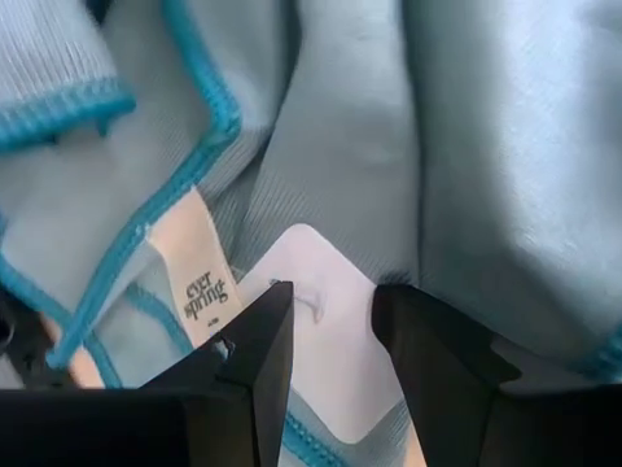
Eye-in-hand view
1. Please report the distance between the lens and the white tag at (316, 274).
11 centimeters
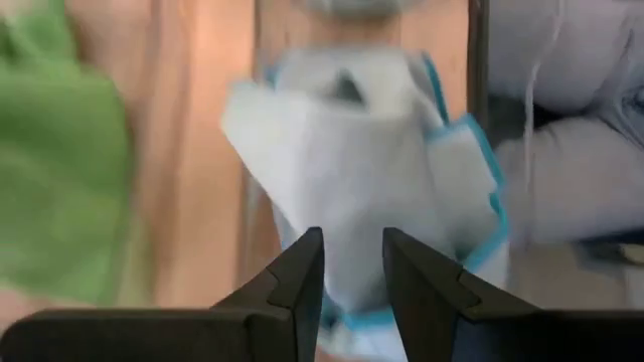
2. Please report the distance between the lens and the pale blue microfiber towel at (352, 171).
13 centimeters
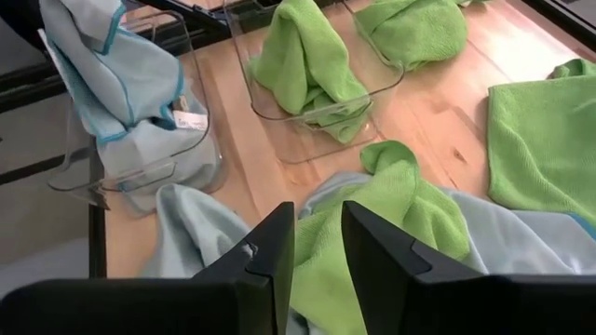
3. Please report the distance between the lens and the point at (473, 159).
37 centimeters
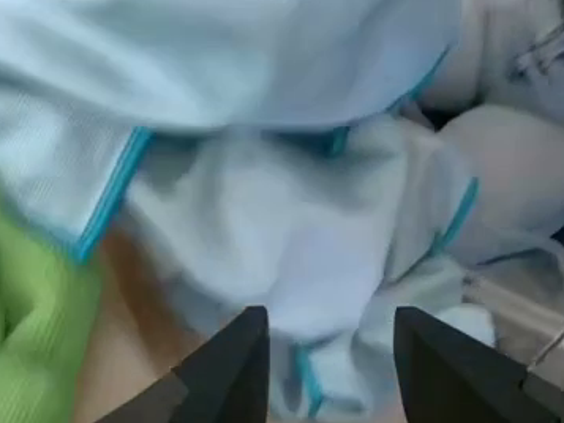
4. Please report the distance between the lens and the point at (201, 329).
28 centimeters
